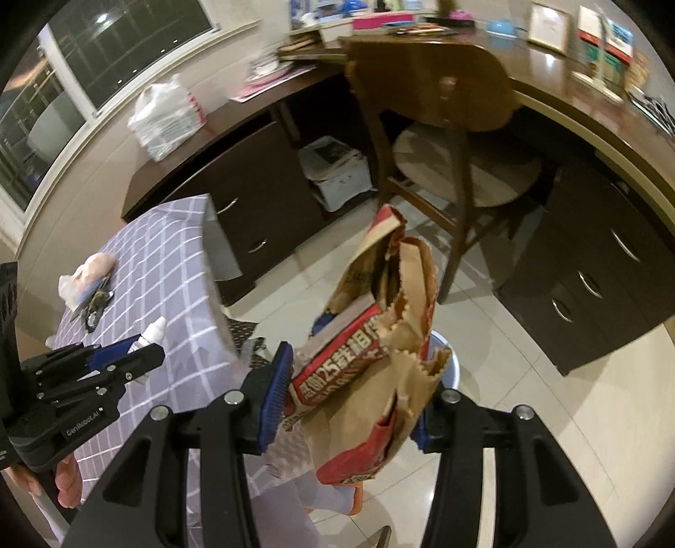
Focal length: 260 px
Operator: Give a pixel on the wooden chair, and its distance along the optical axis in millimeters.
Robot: (443, 110), 339 mm
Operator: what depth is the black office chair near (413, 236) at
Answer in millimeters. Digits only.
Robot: can't see any black office chair
